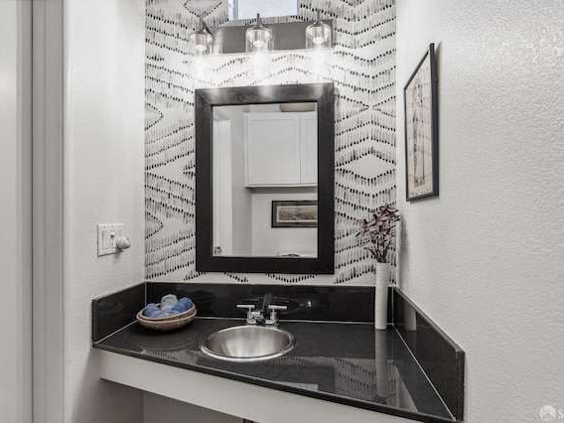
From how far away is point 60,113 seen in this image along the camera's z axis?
3.59 feet

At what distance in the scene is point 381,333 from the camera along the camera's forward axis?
1.30 meters

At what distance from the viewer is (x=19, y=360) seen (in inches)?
41.7

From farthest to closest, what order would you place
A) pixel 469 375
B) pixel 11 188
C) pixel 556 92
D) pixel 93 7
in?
1. pixel 93 7
2. pixel 11 188
3. pixel 469 375
4. pixel 556 92

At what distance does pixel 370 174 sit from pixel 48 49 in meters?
1.28

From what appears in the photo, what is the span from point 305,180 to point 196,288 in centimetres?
72

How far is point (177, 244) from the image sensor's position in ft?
5.16

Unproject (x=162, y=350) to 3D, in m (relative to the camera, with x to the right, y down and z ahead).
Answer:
(-0.43, 0.49, 1.17)

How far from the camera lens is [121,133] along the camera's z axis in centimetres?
141

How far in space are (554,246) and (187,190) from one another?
4.64 ft

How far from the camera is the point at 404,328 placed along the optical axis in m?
1.21

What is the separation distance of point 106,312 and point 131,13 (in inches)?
51.4

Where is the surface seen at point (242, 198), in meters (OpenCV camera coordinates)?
(-0.18, -0.06, 1.51)

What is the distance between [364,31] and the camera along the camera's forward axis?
57.4 inches

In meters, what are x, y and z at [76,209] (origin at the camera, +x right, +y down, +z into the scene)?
(-0.71, -0.01, 1.14)

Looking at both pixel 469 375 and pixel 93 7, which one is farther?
pixel 93 7

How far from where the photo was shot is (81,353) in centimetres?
117

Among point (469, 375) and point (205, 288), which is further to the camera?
point (205, 288)

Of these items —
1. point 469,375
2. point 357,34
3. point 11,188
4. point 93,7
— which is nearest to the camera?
point 469,375

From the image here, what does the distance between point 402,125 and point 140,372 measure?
1.35 m

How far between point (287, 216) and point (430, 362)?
806 mm

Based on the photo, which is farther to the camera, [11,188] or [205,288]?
[205,288]

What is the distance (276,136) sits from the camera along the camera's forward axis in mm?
1493
